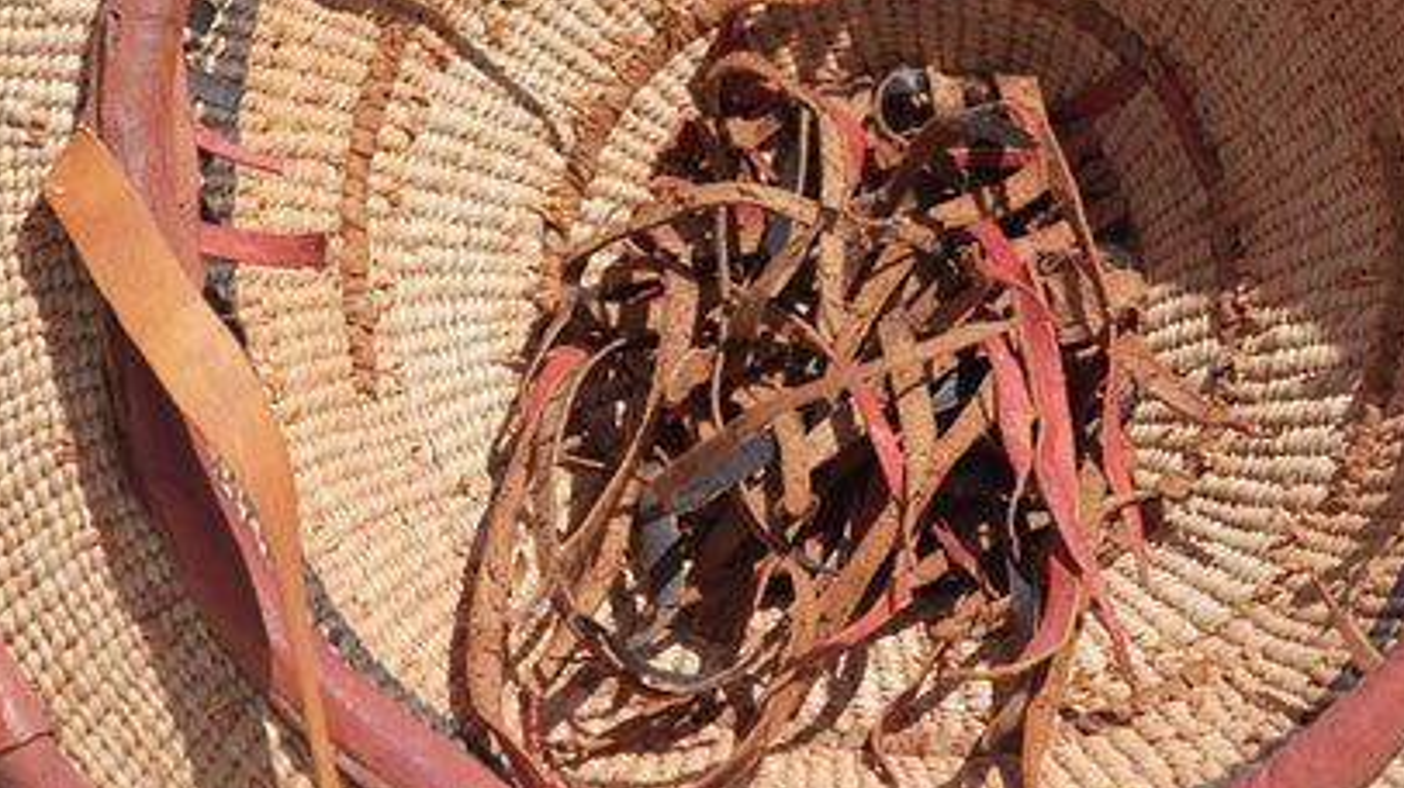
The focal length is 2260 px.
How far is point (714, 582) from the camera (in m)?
0.309
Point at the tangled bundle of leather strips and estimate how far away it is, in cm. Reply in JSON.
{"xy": [817, 426], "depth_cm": 29.5}
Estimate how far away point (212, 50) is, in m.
0.258
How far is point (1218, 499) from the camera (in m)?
0.298
